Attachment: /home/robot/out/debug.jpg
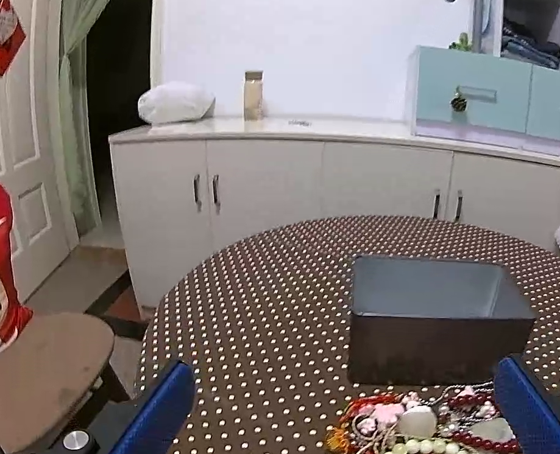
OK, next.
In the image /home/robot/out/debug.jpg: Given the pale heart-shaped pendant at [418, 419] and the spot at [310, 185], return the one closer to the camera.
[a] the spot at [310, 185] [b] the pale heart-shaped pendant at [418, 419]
[b]
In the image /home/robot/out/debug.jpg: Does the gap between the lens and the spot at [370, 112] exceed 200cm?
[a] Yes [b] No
[b]
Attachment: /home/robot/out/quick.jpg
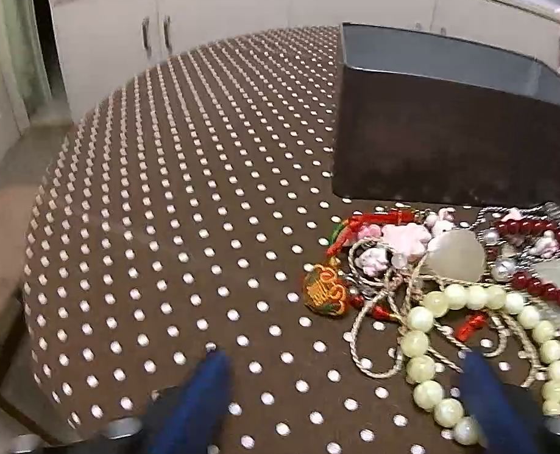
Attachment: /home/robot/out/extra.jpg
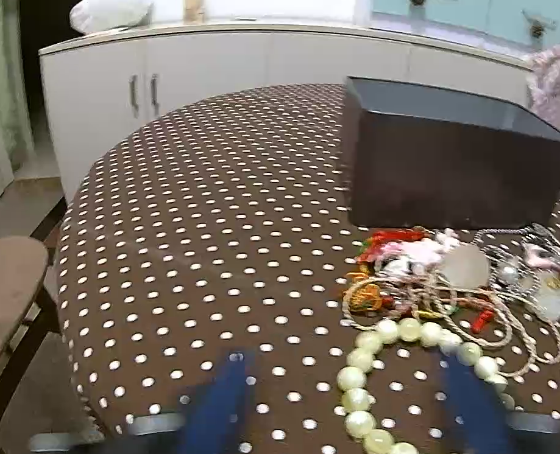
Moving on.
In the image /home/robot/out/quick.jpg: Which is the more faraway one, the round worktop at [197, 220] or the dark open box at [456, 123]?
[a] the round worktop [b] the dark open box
[a]
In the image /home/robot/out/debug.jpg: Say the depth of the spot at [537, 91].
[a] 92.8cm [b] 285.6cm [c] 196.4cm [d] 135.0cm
[a]
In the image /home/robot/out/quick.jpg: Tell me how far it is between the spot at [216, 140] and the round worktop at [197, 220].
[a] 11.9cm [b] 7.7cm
[b]
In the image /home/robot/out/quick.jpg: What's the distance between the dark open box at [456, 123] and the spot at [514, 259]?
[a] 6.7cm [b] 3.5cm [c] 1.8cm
[a]
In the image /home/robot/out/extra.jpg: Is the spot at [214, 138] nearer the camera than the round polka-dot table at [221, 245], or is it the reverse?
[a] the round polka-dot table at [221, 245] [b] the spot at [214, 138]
[a]
